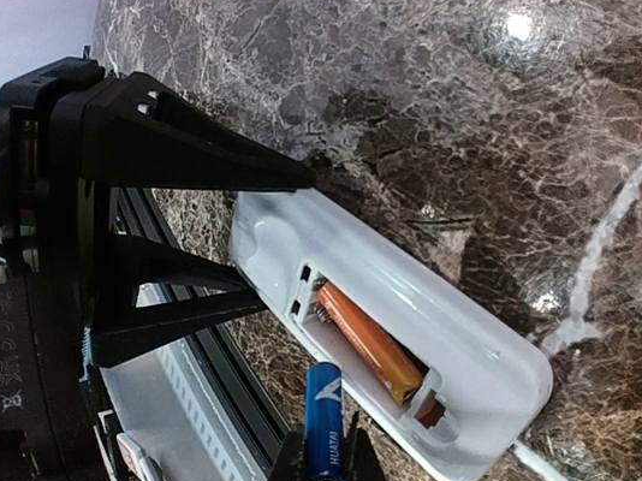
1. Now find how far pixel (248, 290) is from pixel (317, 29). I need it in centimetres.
About 10.5 centimetres
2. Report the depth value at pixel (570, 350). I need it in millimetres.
About 87 millimetres
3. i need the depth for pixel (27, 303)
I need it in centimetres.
About 6.7 centimetres
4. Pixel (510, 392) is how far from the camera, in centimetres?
About 8.3 centimetres
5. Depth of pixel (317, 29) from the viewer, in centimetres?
About 13.9 centimetres
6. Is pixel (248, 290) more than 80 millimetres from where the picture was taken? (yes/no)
Yes
